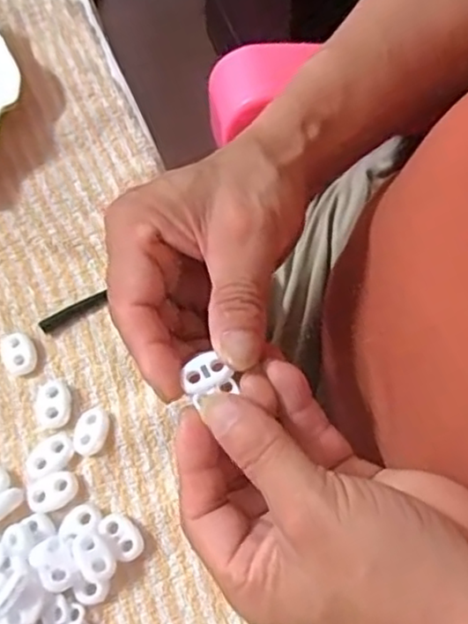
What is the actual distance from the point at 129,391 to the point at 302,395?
96 millimetres

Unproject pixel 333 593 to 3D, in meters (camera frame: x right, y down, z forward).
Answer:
(0.034, 0.096, 0.215)

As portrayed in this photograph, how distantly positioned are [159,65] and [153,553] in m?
1.197

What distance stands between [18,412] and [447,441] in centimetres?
20.0

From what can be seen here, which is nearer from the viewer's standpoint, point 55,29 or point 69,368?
point 69,368

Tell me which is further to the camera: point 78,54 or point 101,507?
point 78,54

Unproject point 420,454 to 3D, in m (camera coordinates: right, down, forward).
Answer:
(0.078, 0.059, 0.264)

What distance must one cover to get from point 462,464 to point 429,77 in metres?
0.212

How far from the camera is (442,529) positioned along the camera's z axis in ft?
0.710

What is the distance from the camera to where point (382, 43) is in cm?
34.9

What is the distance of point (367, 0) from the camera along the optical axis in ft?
1.224

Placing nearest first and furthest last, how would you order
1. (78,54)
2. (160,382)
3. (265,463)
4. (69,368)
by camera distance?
1. (265,463)
2. (160,382)
3. (69,368)
4. (78,54)

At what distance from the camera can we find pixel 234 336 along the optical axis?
26.5 centimetres

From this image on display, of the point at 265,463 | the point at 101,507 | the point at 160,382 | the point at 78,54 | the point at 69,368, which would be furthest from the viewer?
the point at 78,54

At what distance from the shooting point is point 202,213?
28.1 centimetres

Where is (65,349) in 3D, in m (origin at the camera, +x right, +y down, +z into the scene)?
(-0.082, 0.020, 0.338)

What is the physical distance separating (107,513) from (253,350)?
104mm

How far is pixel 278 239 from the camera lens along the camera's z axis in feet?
0.909

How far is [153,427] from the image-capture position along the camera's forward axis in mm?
311

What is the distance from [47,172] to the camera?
1.281 feet

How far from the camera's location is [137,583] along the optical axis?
282 mm

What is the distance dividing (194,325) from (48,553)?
4.54 inches
